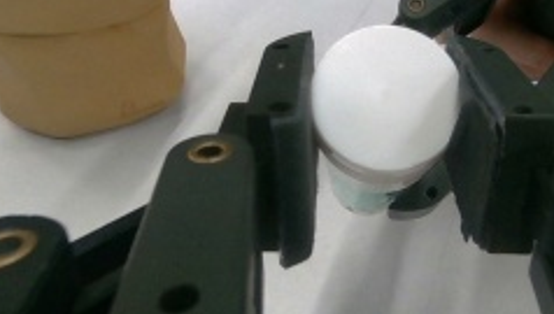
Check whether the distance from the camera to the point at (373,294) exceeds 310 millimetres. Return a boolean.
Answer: false
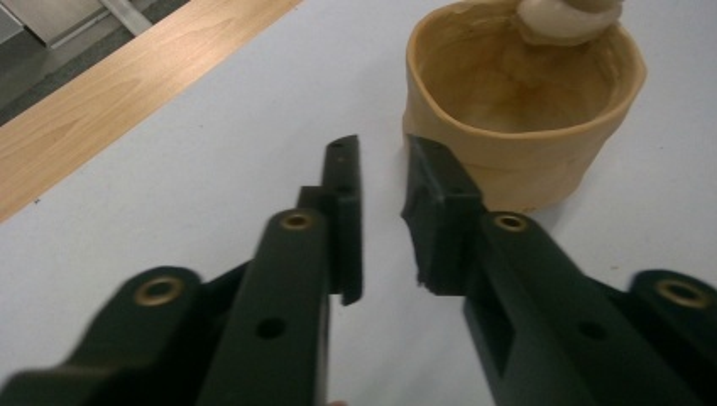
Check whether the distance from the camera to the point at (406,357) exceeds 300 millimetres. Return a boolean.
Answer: false
